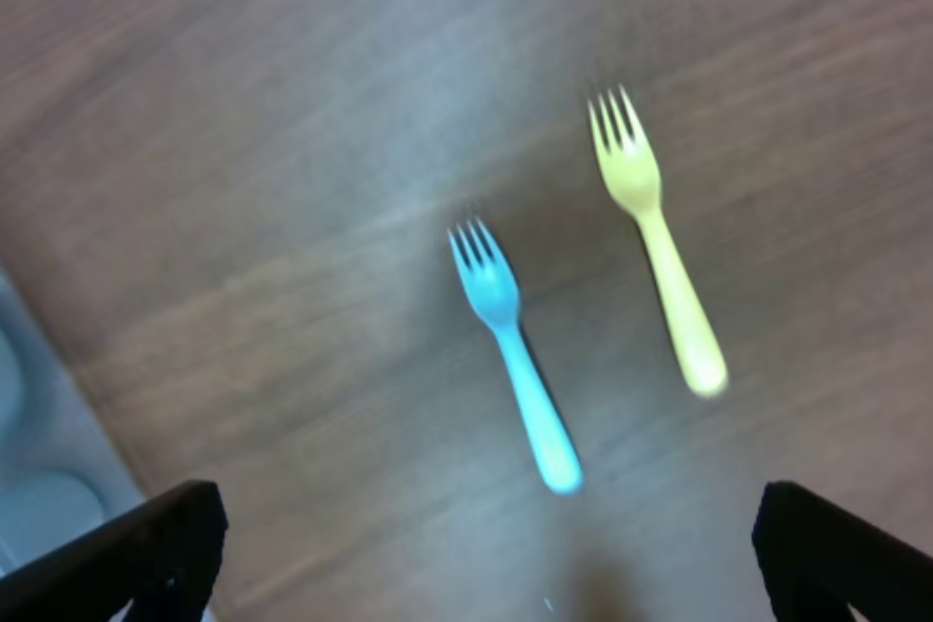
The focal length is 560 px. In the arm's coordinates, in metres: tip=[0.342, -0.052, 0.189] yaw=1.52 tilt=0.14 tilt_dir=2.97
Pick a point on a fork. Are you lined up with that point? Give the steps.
Fork: at (488, 277)
Spot straight below the gripper: (476, 268)
Error right in the image ≈ 0.006 m
Error up in the image ≈ -0.005 m
Image right, in the arm's axes = (cos(yaw), sin(yaw)) = (cos(1.52), sin(1.52)) = (0.051, 0.999)
Image up, in the arm's axes = (-sin(yaw), cos(yaw)) = (-0.999, 0.051)
Move = error right × image right + error up × image up = 0.006 × (0.051, 0.999) + (-0.005) × (-0.999, 0.051) = (0.005, 0.006) m
Goal = tip + move = (0.342, -0.052) + (0.005, 0.006) = (0.347, -0.046) m
Length of the move = √(0.005² + 0.006²) = 0.008 m
Lined up (within 0.02 m)? 0.008 < 0.02, so yes
